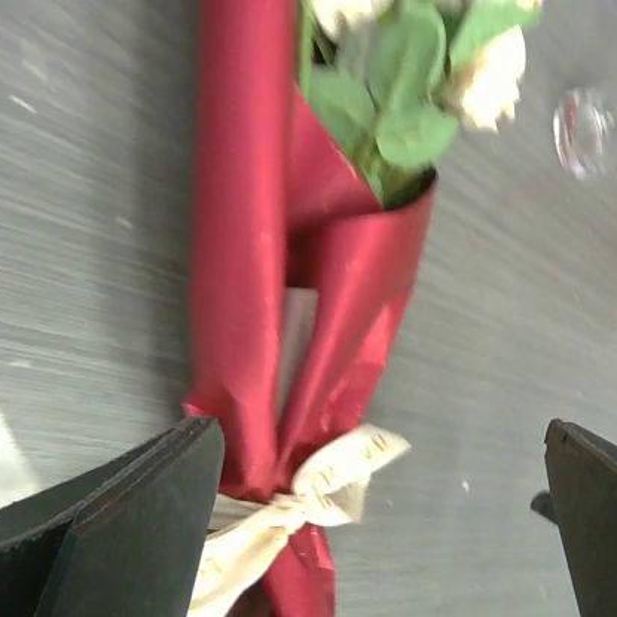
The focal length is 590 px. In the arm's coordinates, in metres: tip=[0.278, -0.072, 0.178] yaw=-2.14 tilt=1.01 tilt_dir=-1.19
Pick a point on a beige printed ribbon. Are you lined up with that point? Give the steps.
Beige printed ribbon: pixel (329, 483)
Where the gripper would land if lowered vertically: (138, 369)
Gap right in the image: about 0.077 m
Gap up in the image: about -0.061 m
Image right, in the arm's axes = (cos(yaw), sin(yaw)) = (cos(-2.14), sin(-2.14)) = (-0.539, -0.842)
Image up, in the arm's axes = (-sin(yaw), cos(yaw)) = (0.842, -0.539)
Move = gap right * image right + gap up * image up = 0.077 * (-0.539, -0.842) + (-0.061) * (0.842, -0.539) = (-0.093, -0.032) m
New position = tip + move = (0.278, -0.072) + (-0.093, -0.032) = (0.185, -0.104) m
Length of the move = sqrt((-0.093)^2 + (-0.032)^2) = 0.098 m
Lined up (within 0.02 m)? 0.098 >= 0.02, so no
